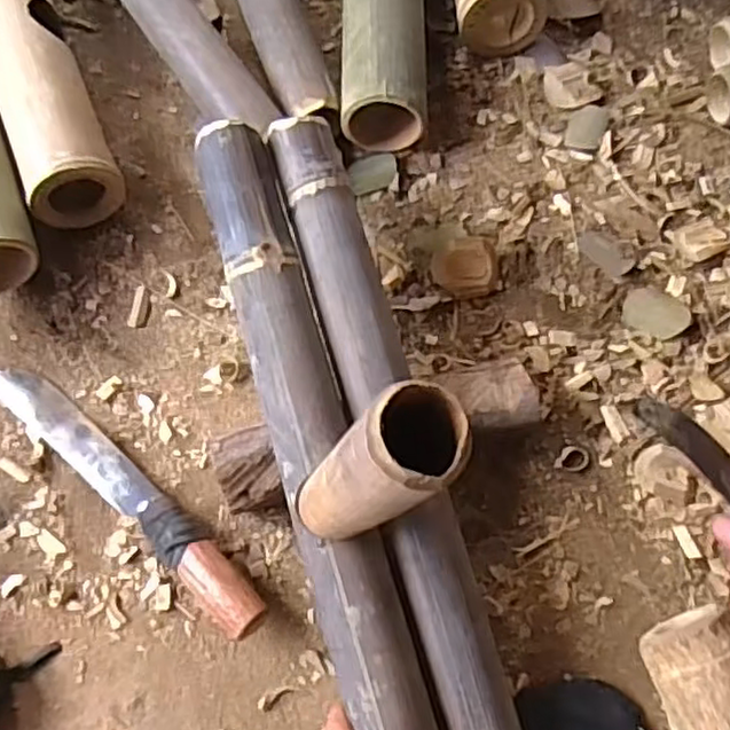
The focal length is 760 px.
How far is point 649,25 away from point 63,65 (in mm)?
603

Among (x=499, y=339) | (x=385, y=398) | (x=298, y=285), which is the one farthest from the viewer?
(x=499, y=339)

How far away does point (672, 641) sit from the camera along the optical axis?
21.03 inches

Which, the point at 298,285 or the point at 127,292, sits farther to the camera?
the point at 127,292

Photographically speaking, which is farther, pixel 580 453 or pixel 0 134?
pixel 0 134

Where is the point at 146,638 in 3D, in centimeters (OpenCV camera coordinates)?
(-18.0, 22.7, 62.6)

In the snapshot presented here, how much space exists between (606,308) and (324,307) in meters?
0.27

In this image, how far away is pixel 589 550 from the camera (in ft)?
2.05

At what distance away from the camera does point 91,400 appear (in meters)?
0.70

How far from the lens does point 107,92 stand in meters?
0.82

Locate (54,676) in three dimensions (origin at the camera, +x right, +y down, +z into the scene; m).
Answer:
(-0.253, 0.255, 0.620)

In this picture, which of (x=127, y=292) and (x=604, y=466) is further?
(x=127, y=292)

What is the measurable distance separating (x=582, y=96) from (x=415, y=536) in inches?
19.16

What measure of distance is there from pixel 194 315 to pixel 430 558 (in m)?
0.34

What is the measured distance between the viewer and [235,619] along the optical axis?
1.923 feet

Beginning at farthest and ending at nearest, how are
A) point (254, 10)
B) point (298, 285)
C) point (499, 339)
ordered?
1. point (254, 10)
2. point (499, 339)
3. point (298, 285)

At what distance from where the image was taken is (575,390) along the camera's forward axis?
678 mm

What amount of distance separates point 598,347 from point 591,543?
17.7 cm

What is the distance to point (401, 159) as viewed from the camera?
75.8 cm

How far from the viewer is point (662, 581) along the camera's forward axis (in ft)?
2.00

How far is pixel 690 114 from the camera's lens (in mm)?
760

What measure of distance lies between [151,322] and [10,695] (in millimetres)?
340

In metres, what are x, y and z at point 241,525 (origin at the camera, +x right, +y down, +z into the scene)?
(-0.105, 0.138, 0.651)
